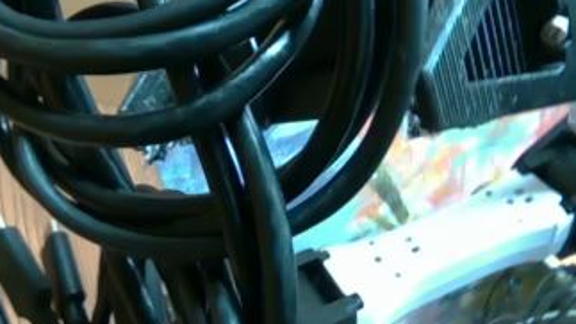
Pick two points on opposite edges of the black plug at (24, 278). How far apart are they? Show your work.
Real span ≈ 1.2 cm
Opposite edges: (3, 290), (41, 270)
Span in pixels = √((41 − 3)² + (290 − 270)²) = 43 px
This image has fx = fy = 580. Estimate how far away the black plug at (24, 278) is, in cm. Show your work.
Depth = focal length × real span / span in pixels = 580 × 1.2 / 43 = 16.2 cm
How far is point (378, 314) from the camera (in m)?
0.404
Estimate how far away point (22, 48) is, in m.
0.079
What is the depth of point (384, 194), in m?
1.295
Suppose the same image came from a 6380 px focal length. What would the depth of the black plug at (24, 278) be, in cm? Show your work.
Depth = focal length × real span / span in pixels = 6380 × 1.2 / 43 = 178.0 cm
